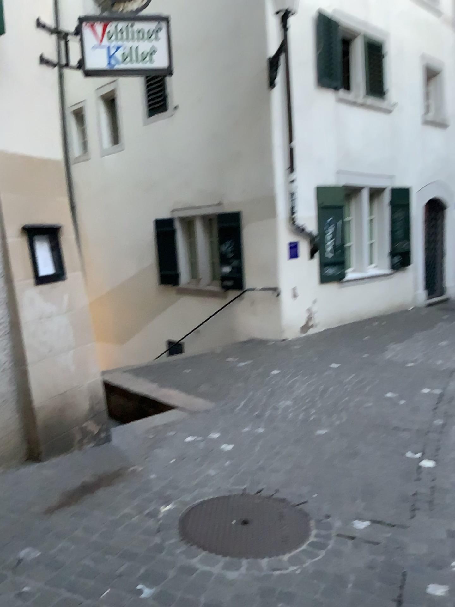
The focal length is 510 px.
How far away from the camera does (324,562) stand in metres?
2.34

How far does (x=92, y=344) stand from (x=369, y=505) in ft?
8.95

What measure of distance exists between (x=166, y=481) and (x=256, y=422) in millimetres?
1419

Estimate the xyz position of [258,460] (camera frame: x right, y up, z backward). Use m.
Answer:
(0.23, -1.18, -3.64)

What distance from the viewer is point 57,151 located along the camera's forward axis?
408 centimetres

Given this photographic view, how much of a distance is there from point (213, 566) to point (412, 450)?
2.07 meters

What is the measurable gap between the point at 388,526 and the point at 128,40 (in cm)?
389

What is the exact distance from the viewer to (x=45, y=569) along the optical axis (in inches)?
88.3

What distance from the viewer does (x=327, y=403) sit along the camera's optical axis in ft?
16.3

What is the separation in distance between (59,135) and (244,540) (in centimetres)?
335

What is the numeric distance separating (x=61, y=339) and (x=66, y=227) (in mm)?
888

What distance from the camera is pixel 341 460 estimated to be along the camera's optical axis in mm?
3607

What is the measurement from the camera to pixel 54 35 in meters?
3.95

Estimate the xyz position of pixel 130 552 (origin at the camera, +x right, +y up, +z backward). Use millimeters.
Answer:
(-456, -1211, -2395)

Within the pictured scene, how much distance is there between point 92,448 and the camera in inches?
158

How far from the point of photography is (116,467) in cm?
354

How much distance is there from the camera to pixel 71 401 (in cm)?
396

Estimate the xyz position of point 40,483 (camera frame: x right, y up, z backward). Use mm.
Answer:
(-1182, -1186, -3207)
